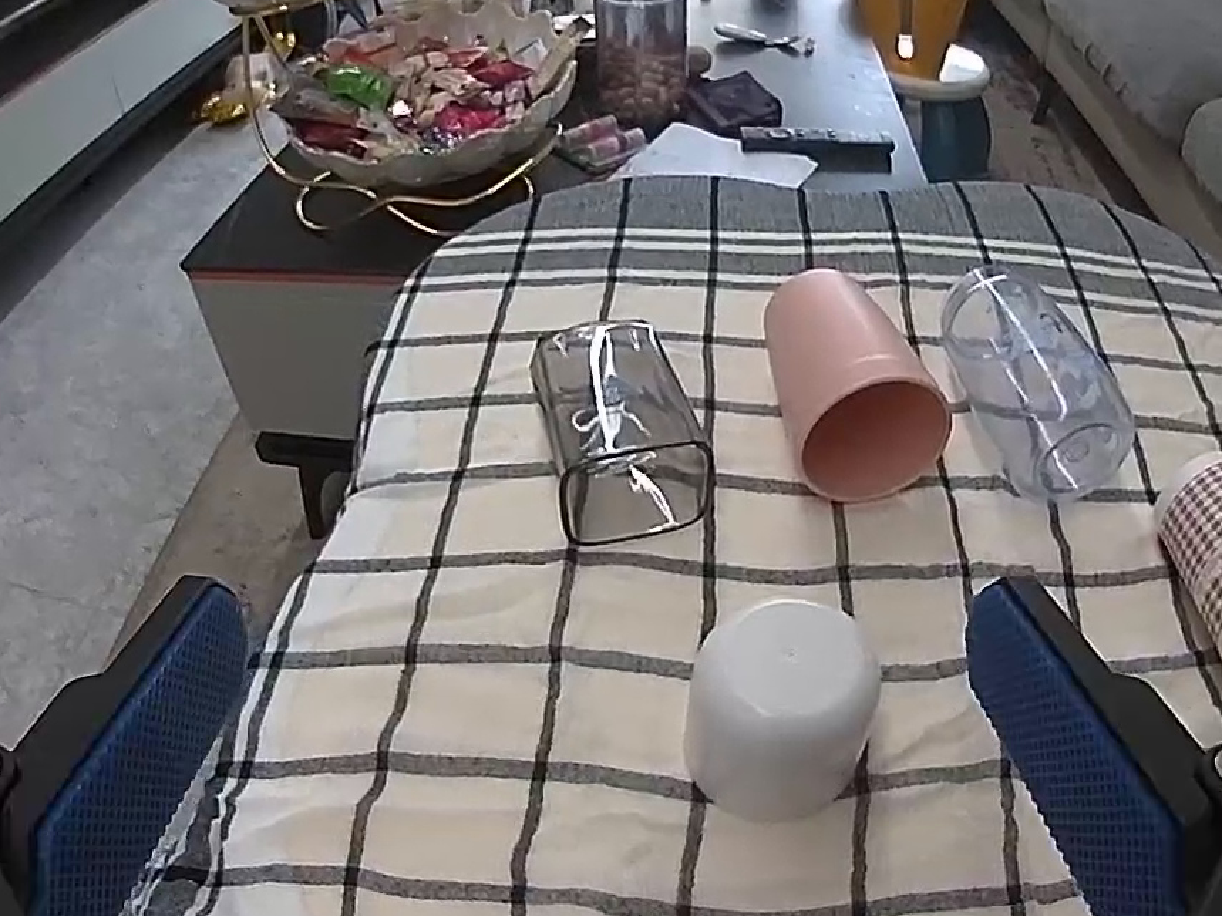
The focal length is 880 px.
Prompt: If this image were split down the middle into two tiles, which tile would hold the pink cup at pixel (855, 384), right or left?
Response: Right

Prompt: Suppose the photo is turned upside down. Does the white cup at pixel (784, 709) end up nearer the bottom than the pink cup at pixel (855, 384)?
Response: No

